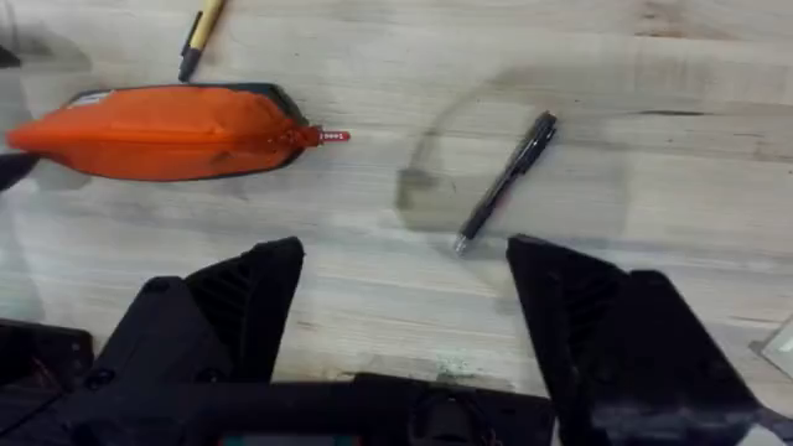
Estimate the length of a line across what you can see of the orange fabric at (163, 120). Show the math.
Actual size ≈ 7.9 cm
Edge pixels: (162, 86), (165, 179)
Apparent size = √((165 - 162)² + (179 - 86)²) = 93 px
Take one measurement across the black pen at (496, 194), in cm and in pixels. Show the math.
Actual size ≈ 14.5 cm
Edge pixels: (456, 252), (553, 116)
Apparent size = √((553 - 456)² + (252 - 116)²) = 167 px
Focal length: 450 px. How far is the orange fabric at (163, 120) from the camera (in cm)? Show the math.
Depth = focal length × actual size / apparent size = 450 × 7.9 / 93 = 38.2 cm
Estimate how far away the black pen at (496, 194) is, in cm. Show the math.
Depth = focal length × actual size / apparent size = 450 × 14.5 / 167 = 39.1 cm
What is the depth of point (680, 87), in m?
0.37
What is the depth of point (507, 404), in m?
0.44
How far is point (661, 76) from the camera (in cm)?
36.6
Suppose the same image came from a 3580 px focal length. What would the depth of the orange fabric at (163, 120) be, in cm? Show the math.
Depth = focal length × actual size / apparent size = 3580 × 7.9 / 93 = 304.1 cm
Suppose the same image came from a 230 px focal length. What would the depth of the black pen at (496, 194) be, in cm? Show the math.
Depth = focal length × actual size / apparent size = 230 × 14.5 / 167 = 20.0 cm
